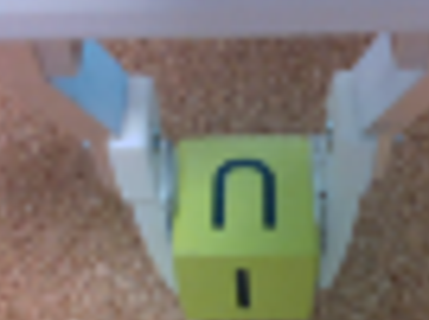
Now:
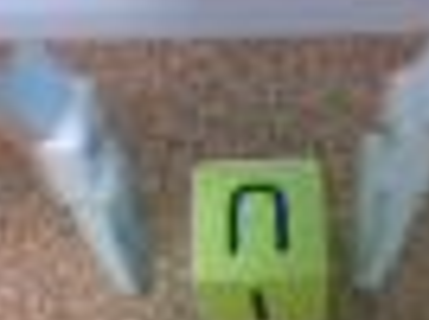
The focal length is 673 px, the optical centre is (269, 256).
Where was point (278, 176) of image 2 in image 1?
moved
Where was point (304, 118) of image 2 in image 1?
hidden
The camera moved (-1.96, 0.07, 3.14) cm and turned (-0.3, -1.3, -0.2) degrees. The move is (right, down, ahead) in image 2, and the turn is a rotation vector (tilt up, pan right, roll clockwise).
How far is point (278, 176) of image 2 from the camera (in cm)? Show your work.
Same point in image 1: it moved, so can't triangulate
Estimated depth ≈ 16.9 cm
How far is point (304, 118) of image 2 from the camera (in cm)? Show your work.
Same point in image 1: hidden, so can't triangulate
Estimated depth ≈ 22.1 cm
